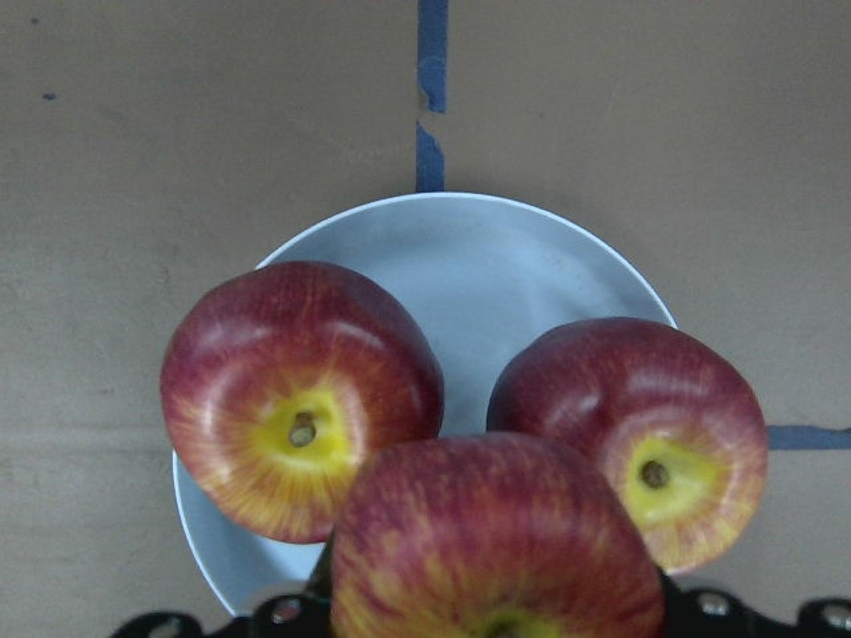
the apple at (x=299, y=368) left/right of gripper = left
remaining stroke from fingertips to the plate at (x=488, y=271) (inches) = 2.4
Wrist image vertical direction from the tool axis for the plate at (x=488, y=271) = up
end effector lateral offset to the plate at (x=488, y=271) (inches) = 0.3 to the right
